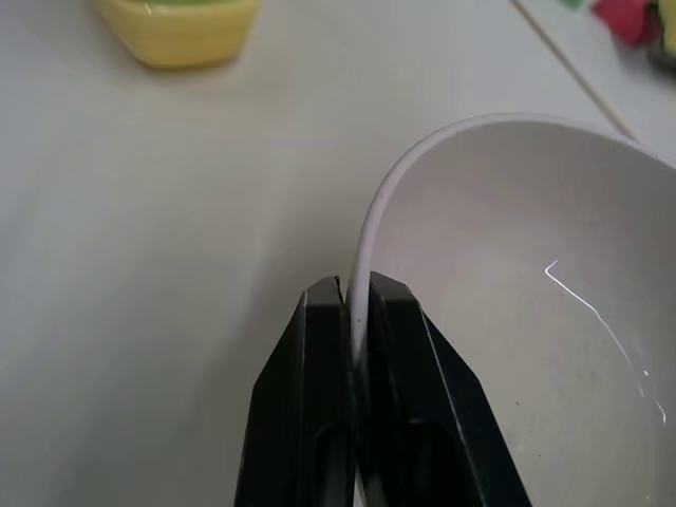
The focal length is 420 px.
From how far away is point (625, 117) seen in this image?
26.6 cm

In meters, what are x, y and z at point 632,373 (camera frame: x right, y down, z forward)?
(0.101, 0.041, 0.140)

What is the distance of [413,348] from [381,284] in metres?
0.017

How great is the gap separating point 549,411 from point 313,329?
0.103m

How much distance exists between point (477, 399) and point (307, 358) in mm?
27

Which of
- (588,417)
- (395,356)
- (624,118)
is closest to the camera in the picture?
(395,356)

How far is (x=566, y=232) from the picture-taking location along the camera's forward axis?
14.4cm

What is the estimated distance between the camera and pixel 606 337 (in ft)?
0.468

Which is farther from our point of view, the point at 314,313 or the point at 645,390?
the point at 645,390

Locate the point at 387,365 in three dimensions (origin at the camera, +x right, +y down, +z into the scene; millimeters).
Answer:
(9, 18, 65)

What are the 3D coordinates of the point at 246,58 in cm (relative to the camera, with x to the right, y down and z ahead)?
(-4.0, -9.0, 19.2)

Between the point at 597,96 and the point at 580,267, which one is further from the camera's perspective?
the point at 597,96

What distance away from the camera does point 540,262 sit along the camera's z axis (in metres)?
0.145

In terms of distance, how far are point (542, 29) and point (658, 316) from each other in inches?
9.14

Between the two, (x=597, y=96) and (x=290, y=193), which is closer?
(x=290, y=193)

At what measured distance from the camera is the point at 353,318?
0.076 metres

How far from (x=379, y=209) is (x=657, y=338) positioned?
0.121 m

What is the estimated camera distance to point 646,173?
0.413 ft

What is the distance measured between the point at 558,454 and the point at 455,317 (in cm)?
5.1

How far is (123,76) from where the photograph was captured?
0.560 ft

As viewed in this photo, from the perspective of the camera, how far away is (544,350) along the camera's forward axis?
138mm

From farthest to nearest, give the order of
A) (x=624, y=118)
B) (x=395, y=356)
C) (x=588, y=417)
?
(x=624, y=118) → (x=588, y=417) → (x=395, y=356)

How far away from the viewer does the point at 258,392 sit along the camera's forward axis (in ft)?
0.211
